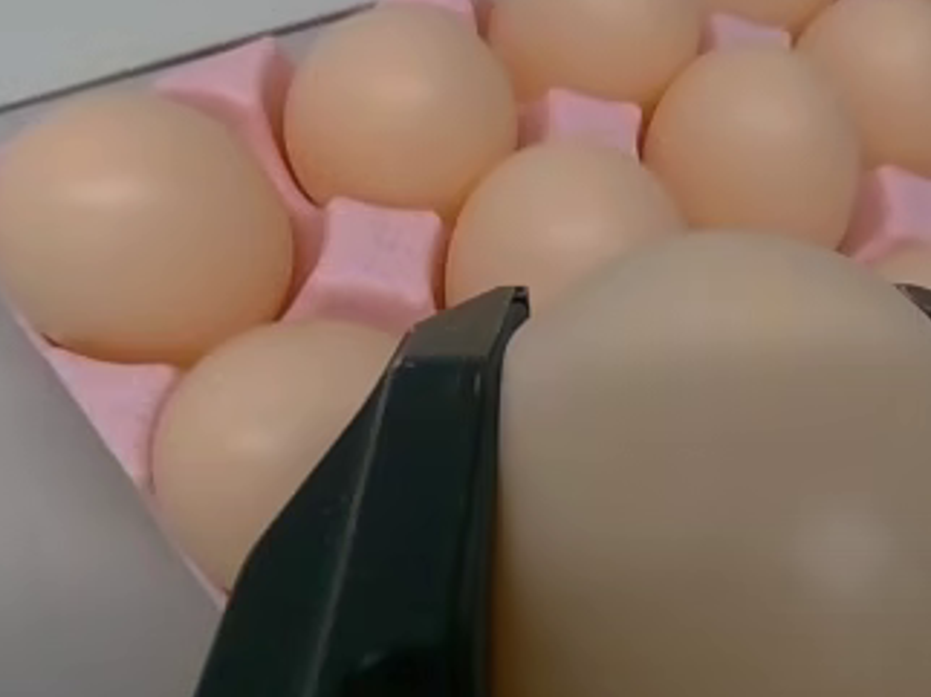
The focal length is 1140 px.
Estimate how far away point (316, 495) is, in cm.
7.0
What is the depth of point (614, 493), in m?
0.070
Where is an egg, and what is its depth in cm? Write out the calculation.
Position in the image: (137, 241)
Edges: (8, 298), (256, 165)
Span in pixels = sqrt((256 - 8)^2 + (298 - 165)^2) = 281 px
Physical span ≈ 4.0 cm
Depth = focal length * physical span / span in pixels = 1140 * 4.0 / 281 = 16.2 cm
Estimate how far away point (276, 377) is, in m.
0.150
